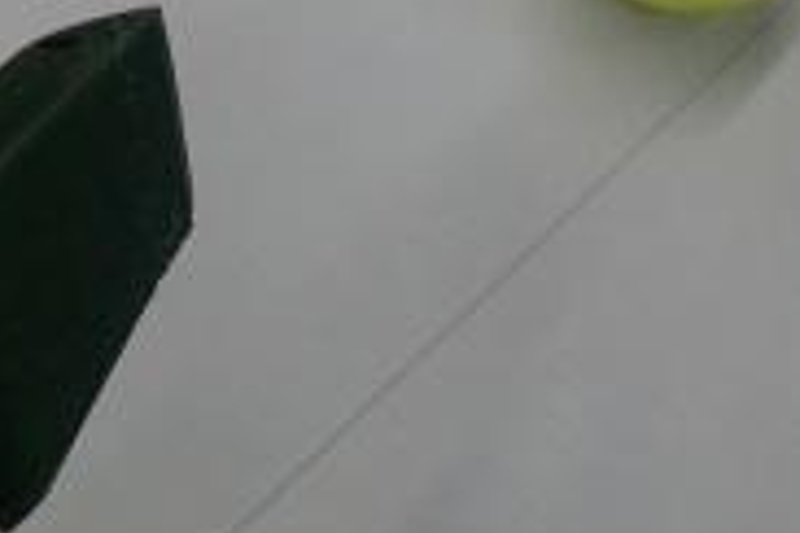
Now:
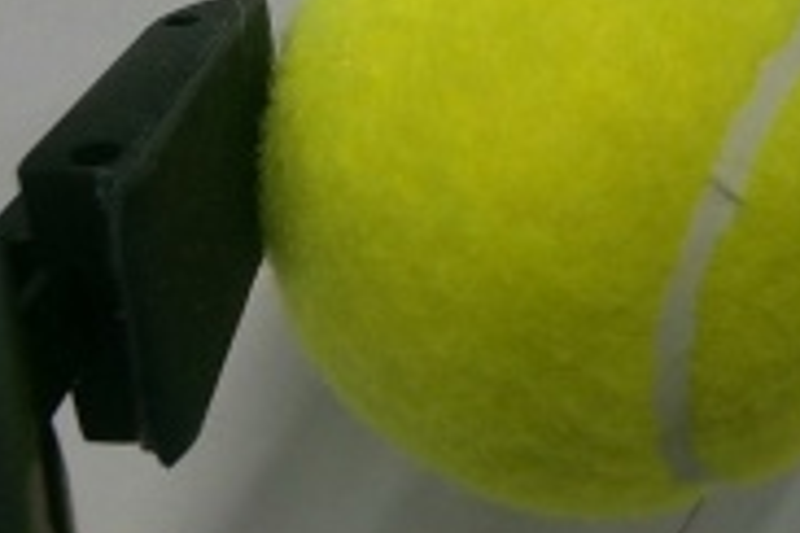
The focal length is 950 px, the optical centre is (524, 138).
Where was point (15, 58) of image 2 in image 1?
out of view
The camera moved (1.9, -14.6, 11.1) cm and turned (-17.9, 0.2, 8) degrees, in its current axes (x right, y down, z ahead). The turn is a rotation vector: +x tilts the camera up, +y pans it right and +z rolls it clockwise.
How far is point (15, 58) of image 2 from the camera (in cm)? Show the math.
In image 1: out of view, so can't triangulate
Estimated depth ≈ 12.9 cm
